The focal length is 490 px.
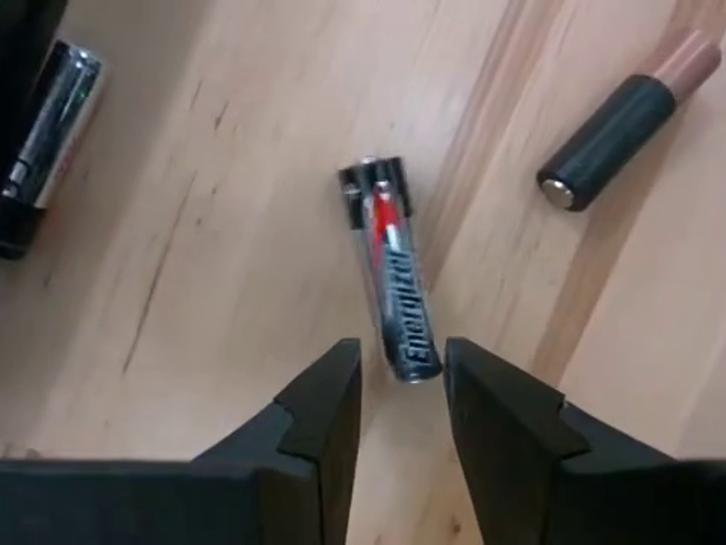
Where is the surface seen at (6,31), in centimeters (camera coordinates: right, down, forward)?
(-6.2, -4.2, 8.5)

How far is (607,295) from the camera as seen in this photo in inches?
4.83

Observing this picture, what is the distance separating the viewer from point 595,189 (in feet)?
0.353

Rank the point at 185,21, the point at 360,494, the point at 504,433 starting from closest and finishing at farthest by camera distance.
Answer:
the point at 504,433 → the point at 185,21 → the point at 360,494

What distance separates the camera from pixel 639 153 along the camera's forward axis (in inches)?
4.70

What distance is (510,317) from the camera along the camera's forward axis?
0.118 meters

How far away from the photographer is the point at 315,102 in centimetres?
10.3

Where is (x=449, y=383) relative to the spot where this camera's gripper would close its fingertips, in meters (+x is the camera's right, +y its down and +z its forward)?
(0.007, 0.003, -0.010)

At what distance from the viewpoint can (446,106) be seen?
10.9cm

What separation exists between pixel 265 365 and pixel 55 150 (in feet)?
0.194

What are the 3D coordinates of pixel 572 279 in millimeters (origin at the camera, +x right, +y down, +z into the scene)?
(52, 2, 120)

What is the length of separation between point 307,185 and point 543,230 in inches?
2.24

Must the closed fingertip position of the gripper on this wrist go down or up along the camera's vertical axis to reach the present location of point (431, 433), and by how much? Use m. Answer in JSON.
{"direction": "down", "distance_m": 0.019}

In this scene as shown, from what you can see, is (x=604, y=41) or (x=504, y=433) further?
(x=604, y=41)

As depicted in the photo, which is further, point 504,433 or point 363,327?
point 363,327

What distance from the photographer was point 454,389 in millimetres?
97

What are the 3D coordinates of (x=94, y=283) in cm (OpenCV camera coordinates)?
(-5.5, 0.2, 10.0)

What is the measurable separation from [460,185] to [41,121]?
8.4 cm

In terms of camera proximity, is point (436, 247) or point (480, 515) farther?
point (436, 247)

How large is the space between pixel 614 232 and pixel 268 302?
8.6 centimetres

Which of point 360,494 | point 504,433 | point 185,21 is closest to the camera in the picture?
point 504,433

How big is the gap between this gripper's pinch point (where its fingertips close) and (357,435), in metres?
0.024

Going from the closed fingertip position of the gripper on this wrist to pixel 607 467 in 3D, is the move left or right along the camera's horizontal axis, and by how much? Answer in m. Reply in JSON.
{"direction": "right", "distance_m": 0.018}

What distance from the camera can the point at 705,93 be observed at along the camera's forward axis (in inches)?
4.74

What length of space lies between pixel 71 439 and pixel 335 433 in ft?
0.232

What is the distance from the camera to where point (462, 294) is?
0.115 m
